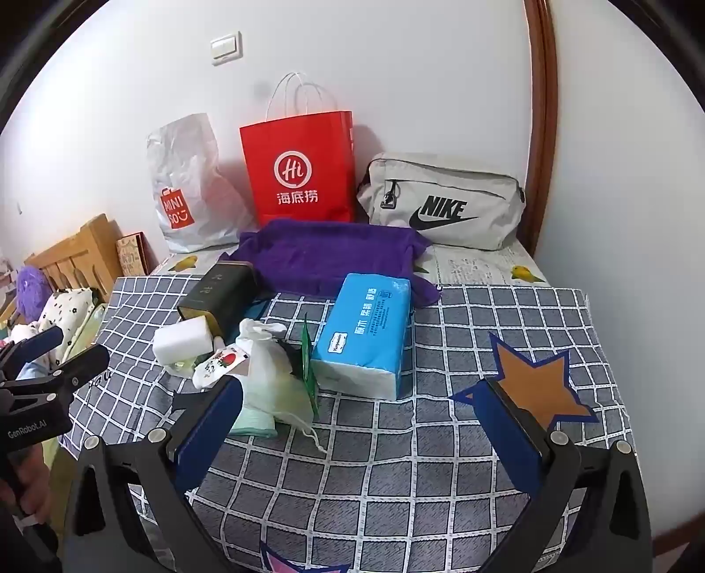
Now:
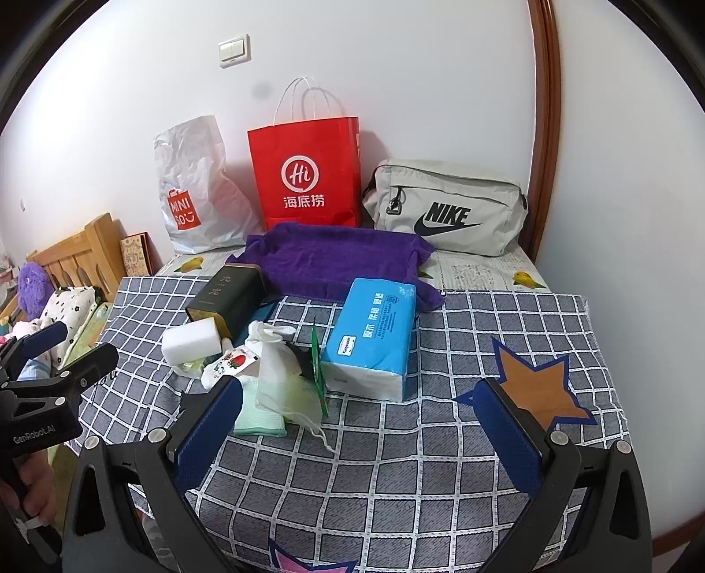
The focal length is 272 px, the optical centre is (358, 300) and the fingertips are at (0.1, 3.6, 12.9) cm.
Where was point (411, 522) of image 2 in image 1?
[406, 525]
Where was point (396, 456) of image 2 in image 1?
[390, 457]
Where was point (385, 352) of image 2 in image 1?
[378, 349]
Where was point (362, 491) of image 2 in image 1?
[354, 493]
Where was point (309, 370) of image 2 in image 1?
[299, 368]
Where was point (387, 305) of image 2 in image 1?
[381, 301]
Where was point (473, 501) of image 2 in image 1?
[469, 503]
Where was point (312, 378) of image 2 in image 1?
[302, 376]
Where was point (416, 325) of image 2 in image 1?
[411, 321]
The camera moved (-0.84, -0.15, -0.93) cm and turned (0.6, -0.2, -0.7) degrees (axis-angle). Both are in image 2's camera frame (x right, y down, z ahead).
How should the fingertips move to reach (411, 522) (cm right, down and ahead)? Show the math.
Match in image 1: (406, 525)
Lens distortion: too large to triangulate
Depth ≈ 17.6 cm
Right of the camera ≈ 4.7 cm
Down from the camera ≈ 19.5 cm
Offset = (right, down, depth) - fingertips = (4.7, 19.5, 17.6) - (0.1, 3.6, 12.9) = (4.6, 15.9, 4.7) cm
Between the fingers? no
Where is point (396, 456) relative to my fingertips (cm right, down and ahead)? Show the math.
Match in image 1: (390, 457)
Lens distortion: too large to triangulate
Depth ≈ 22.9 cm
Right of the camera ≈ 3.7 cm
Down from the camera ≈ 15.1 cm
Offset = (right, down, depth) - fingertips = (3.7, 15.1, 22.9) - (0.1, 3.6, 12.9) = (3.6, 11.5, 10.0) cm
Between the fingers? no
